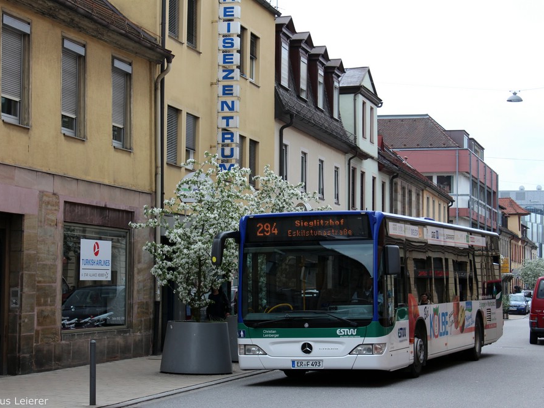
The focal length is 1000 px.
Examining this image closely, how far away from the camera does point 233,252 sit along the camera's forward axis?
18.7m

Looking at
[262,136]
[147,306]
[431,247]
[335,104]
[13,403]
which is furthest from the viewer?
[335,104]

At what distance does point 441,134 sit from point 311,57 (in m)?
41.9

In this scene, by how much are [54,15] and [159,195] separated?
17.7 feet

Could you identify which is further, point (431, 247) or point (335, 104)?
point (335, 104)

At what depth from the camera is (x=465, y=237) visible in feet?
70.0

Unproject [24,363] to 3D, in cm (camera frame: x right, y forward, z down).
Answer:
(-431, 1745, 278)

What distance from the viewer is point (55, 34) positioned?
62.0 ft

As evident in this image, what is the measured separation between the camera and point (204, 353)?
17929mm

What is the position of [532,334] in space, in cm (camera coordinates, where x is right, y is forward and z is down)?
(760, 2927, 380)

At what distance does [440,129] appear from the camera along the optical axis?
7816 cm

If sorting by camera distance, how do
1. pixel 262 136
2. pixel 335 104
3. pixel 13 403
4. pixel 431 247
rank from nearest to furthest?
1. pixel 13 403
2. pixel 431 247
3. pixel 262 136
4. pixel 335 104

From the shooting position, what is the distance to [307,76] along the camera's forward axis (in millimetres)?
36729

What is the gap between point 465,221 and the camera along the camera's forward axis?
7611 centimetres

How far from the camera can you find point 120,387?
15570 millimetres

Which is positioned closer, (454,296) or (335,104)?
(454,296)

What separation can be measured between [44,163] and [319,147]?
19.2m

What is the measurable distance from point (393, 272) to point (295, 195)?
7066mm

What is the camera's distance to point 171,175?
23593 millimetres

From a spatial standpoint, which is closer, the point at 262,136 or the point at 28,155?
the point at 28,155

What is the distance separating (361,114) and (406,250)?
86.1 feet

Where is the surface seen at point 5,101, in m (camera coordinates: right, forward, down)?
(-4.64, 17.44, -1.78)

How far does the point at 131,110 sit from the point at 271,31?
1025 centimetres
